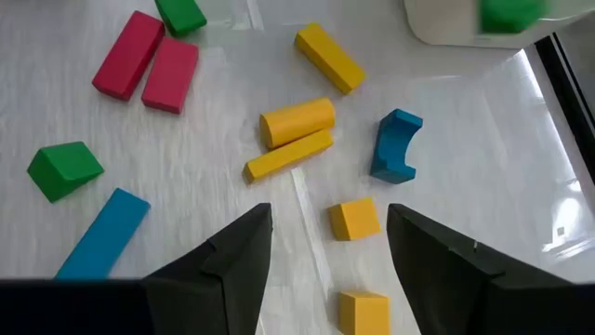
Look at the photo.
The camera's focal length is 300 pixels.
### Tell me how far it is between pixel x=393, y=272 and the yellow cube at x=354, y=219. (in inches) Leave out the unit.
2.9

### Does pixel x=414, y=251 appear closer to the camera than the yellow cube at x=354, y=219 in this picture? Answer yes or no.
yes

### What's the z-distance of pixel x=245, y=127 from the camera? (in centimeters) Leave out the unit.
26.9

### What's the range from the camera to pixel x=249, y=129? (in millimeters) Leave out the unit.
269

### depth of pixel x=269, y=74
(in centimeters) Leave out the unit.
28.7

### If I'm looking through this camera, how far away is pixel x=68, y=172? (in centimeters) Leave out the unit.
20.9

